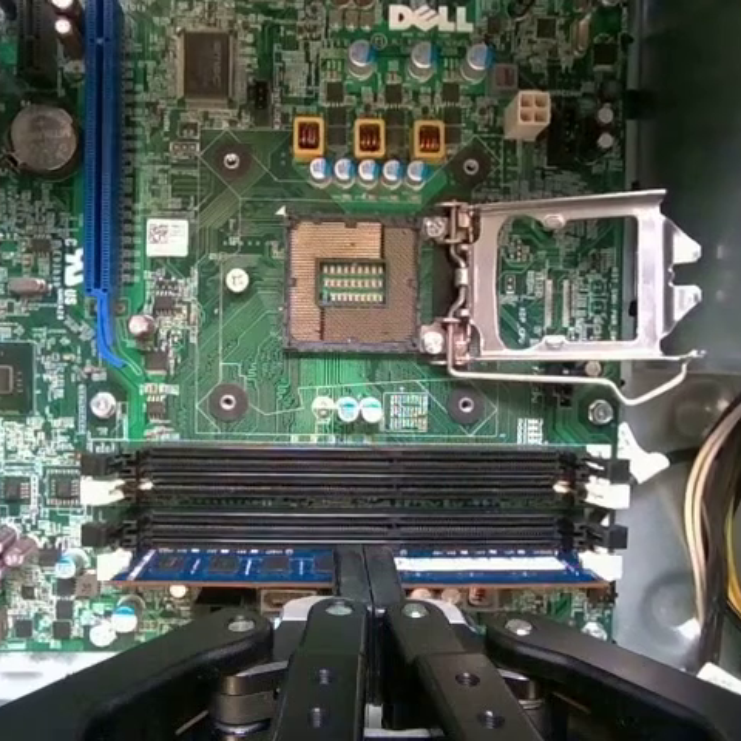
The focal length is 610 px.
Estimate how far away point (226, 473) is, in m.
0.188
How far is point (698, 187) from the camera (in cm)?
17.0
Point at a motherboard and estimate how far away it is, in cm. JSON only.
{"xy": [229, 355], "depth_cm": 19.2}
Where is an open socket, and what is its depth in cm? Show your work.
Position in the image: (349, 281)
Edge pixels: (289, 285), (418, 288)
Apparent span = √((418 - 289)² + (288 - 285)²) = 129 px
Real span ≈ 4.0 cm
Depth = focal length · real span / apparent span = 610 · 4.0 / 129 = 18.9 cm
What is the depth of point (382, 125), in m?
0.184
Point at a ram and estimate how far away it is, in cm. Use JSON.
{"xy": [229, 567], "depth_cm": 17.8}
